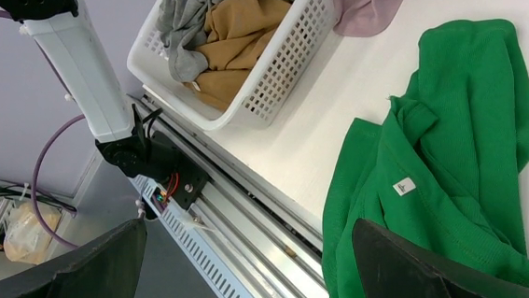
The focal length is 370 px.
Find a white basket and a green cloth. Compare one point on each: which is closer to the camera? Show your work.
White basket: at (303, 28), depth ~ 44.9 cm
Green cloth: at (459, 134), depth ~ 33.7 cm
Compare the depths: 33.7 < 44.9
Closer to the camera: green cloth
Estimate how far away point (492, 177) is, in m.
0.316
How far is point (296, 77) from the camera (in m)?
0.500
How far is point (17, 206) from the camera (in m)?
0.878
